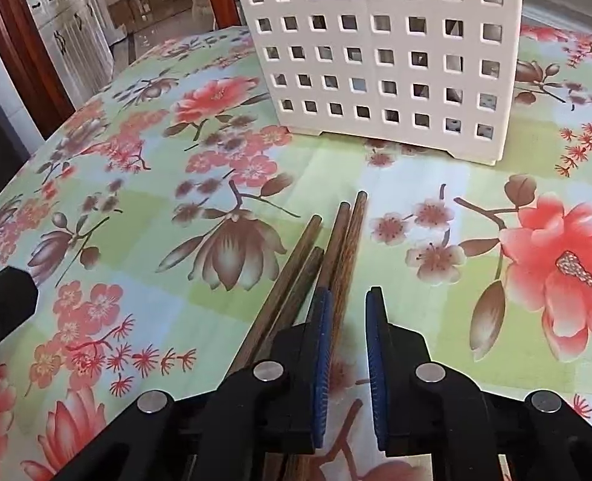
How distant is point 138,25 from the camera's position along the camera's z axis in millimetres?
4046

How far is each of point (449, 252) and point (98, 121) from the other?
37.5 cm

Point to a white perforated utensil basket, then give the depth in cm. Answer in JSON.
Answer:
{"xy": [380, 51], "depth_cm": 16.0}

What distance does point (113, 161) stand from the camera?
28.2cm

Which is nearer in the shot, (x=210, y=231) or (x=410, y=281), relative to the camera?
(x=410, y=281)

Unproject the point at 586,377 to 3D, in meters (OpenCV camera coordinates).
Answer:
(0.106, 0.055, 0.102)

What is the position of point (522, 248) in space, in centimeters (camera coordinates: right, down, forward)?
(10.0, 0.5, 14.5)

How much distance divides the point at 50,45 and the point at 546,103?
180.8 centimetres

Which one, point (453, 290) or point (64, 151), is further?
point (64, 151)

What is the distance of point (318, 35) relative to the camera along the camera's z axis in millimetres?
169

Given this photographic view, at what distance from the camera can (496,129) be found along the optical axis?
15.8 cm

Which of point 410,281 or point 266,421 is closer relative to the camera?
point 266,421

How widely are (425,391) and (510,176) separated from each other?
0.15 metres

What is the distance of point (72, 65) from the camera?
1558 millimetres

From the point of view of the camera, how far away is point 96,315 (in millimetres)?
182

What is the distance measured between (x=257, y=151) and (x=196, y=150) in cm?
5.2

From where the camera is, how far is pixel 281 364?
3.41 inches

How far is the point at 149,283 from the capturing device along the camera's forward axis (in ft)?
0.61
